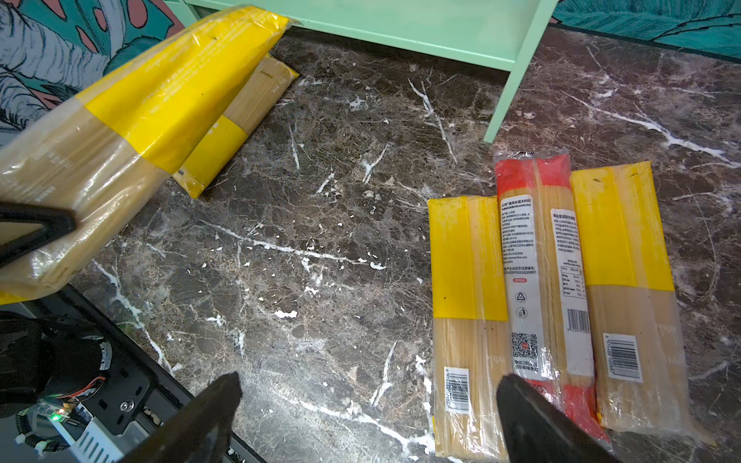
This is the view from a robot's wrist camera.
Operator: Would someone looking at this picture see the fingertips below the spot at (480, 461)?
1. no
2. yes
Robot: 1. no
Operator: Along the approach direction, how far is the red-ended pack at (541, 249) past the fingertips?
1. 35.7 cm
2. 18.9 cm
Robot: 2. 18.9 cm
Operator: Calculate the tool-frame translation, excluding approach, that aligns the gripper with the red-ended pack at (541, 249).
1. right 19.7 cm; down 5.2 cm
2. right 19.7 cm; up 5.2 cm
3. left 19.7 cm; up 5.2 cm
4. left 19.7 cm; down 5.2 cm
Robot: 1. right 19.7 cm; down 5.2 cm
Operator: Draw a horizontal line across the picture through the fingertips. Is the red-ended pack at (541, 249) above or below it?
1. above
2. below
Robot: 1. above
